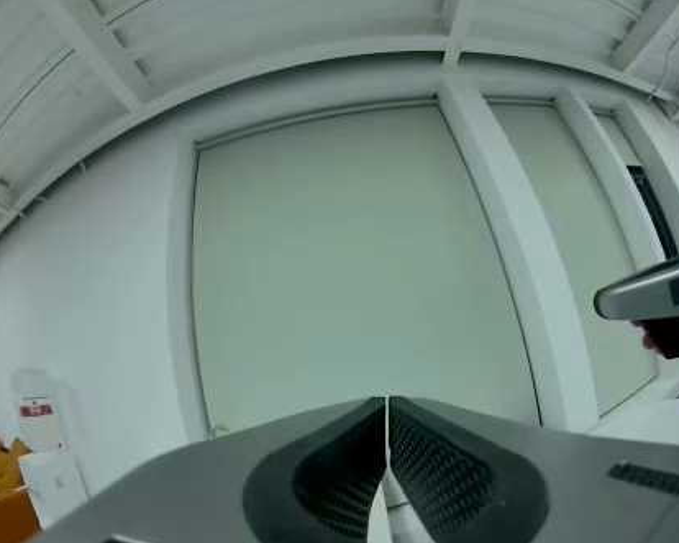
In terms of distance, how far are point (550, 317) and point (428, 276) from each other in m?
0.582

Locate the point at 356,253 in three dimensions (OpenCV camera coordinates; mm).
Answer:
(78, -85, 1151)

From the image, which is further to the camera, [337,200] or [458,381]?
[337,200]

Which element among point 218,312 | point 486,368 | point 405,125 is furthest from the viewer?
point 405,125

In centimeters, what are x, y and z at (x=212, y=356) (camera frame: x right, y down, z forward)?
(-60.7, 39.1, 110.0)

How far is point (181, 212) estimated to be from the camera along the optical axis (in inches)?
48.96

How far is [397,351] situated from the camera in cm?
101.1

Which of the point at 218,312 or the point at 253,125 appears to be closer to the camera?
the point at 218,312

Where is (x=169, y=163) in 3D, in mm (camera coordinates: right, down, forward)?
(-971, -603, 1252)

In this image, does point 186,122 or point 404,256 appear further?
point 186,122

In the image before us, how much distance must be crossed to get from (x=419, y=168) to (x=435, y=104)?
0.568 meters

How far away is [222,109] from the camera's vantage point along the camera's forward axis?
51.35 inches

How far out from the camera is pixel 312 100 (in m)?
1.331

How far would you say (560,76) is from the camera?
1168 mm

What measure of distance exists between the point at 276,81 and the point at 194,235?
1.016 meters

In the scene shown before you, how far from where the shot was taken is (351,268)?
1.134 meters

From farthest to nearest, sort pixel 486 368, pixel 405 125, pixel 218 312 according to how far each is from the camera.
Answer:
pixel 405 125 → pixel 218 312 → pixel 486 368

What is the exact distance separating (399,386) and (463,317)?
425 mm

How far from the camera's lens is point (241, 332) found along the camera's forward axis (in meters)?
1.115

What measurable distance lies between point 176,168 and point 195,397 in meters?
1.176

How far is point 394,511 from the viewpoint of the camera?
780 mm

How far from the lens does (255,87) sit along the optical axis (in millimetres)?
1319

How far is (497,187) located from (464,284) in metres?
0.505
